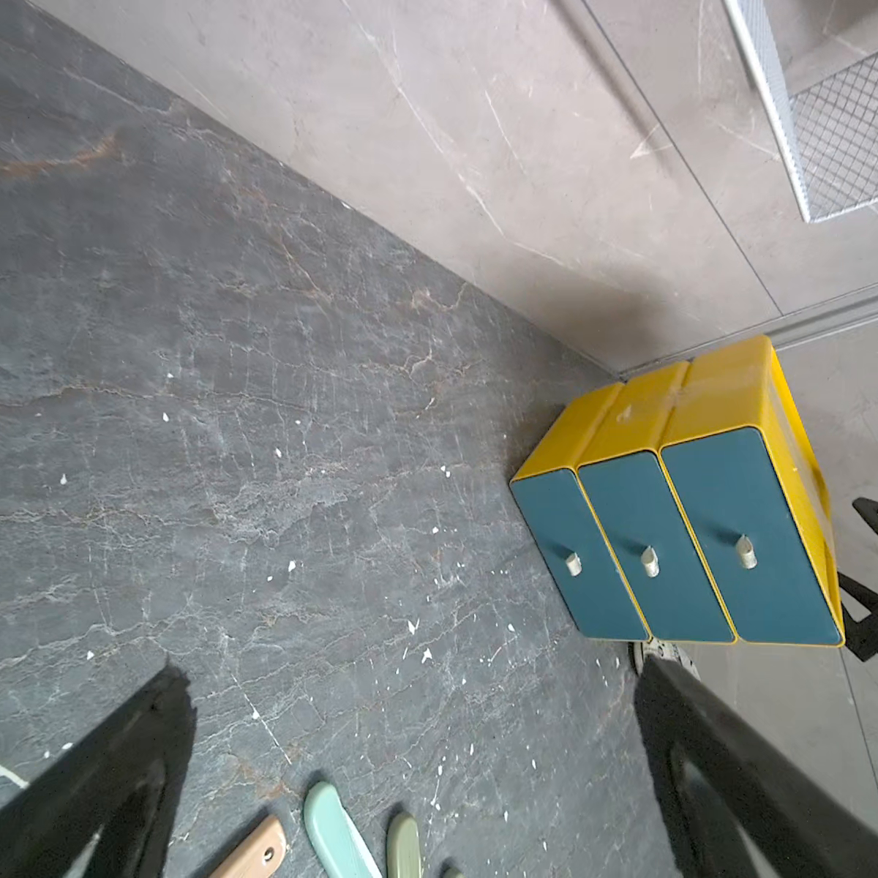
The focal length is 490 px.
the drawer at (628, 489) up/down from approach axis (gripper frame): down by 15.5 cm
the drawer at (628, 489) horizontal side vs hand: right
